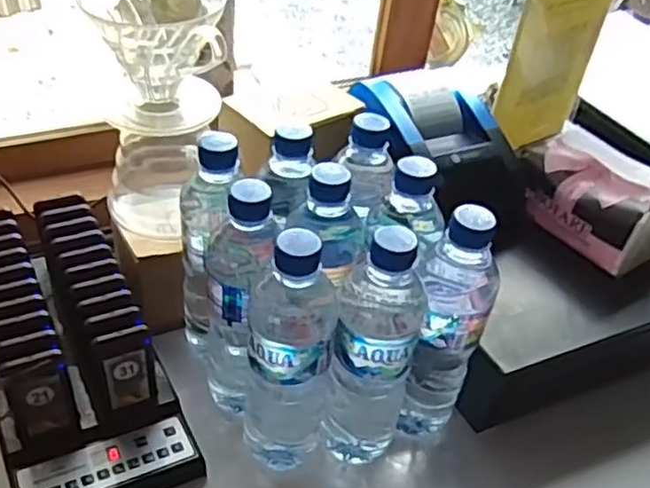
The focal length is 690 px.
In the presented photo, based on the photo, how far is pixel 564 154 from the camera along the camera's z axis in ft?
2.311

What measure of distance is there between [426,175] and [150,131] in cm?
24.3

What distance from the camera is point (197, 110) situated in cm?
62.3

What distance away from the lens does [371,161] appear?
0.601m

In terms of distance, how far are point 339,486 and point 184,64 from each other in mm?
373

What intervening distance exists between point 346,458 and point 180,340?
200mm

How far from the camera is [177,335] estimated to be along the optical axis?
666mm

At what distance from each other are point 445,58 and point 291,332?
2.002 feet

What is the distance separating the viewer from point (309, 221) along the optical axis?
557 mm

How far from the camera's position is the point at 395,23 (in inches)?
35.57

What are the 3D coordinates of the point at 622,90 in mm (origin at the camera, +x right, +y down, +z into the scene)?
(420, -215, 1038)

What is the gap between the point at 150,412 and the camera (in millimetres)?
581

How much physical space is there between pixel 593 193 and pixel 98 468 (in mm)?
507

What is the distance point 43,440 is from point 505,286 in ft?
1.386

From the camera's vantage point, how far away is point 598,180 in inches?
26.83

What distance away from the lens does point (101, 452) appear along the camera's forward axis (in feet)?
1.765

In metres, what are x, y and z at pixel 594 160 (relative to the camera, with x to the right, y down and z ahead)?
(0.255, -0.078, 0.690)

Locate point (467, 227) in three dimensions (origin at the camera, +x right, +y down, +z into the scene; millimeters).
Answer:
(98, -10, 491)
